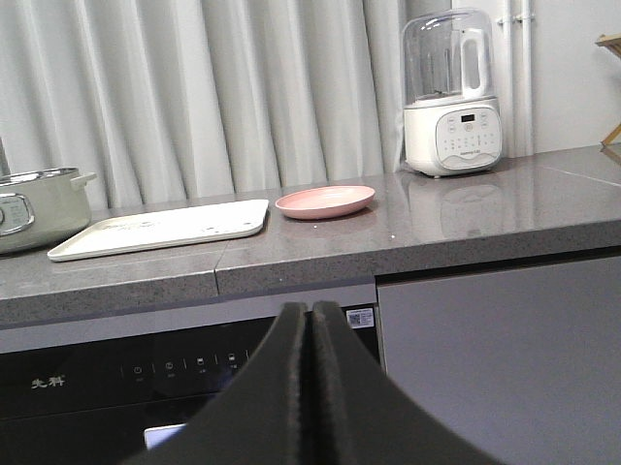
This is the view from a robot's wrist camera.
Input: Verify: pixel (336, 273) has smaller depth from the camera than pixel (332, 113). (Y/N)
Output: Y.
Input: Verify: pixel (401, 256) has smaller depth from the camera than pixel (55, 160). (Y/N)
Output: Y.
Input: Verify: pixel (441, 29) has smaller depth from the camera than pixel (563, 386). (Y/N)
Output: N.
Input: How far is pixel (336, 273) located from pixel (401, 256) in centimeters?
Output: My estimate is 9.6 centimetres.
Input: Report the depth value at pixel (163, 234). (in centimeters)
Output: The camera is 91.5 centimetres from pixel (163, 234).
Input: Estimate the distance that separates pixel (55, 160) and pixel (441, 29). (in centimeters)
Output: Somewhere around 103.9 centimetres.
